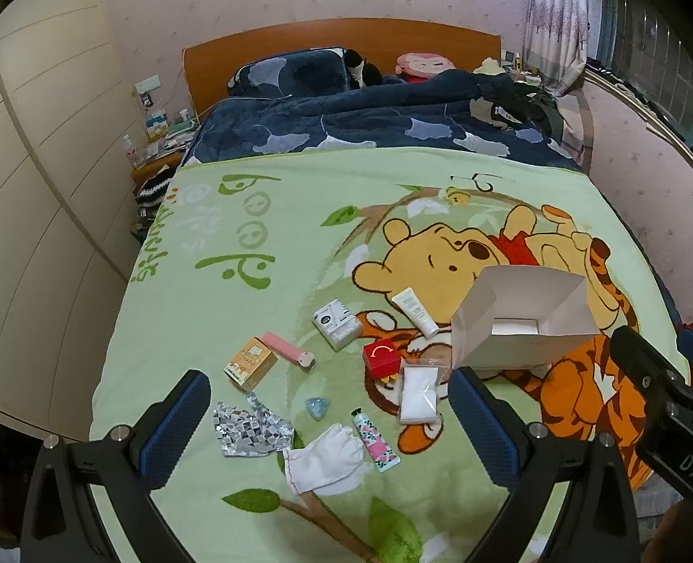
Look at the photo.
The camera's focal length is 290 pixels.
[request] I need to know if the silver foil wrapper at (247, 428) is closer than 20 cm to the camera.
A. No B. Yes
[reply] A.
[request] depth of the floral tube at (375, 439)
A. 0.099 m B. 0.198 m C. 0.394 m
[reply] C.
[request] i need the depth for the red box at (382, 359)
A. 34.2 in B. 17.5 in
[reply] B.
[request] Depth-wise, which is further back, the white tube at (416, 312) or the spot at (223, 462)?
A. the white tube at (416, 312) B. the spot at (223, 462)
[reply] A.
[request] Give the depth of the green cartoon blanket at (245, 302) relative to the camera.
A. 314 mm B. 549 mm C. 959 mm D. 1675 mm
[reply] B.
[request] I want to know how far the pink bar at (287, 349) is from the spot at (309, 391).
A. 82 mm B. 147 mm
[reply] A.
